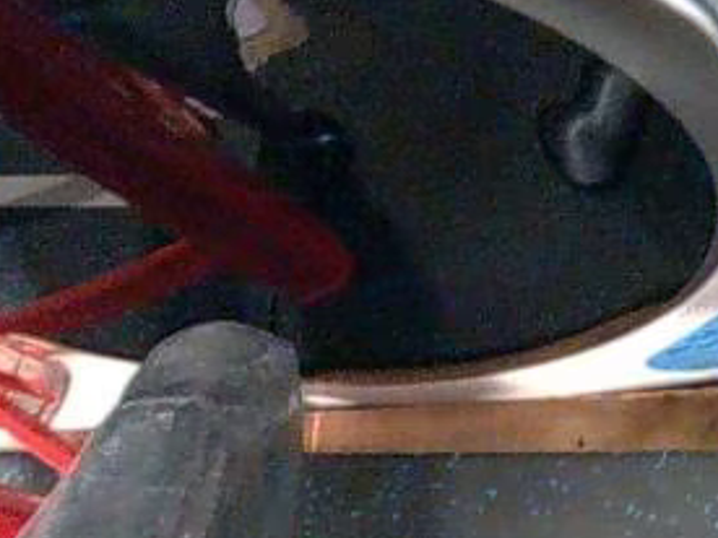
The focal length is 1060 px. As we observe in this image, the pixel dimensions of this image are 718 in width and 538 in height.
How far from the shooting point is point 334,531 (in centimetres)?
71.2

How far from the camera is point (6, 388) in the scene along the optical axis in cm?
72.4

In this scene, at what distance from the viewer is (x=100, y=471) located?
0.070 meters

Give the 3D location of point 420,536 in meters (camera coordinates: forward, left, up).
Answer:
(0.681, -0.040, -0.178)

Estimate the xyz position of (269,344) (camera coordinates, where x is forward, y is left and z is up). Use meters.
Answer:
(0.089, 0.007, -0.006)

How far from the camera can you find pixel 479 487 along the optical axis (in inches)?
26.28

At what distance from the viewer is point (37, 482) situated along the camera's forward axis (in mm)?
775

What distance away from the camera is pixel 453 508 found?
67.2 centimetres

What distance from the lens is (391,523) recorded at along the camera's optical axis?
690mm

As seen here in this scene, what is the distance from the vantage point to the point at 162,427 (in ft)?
0.238

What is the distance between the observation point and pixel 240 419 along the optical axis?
2.90 inches
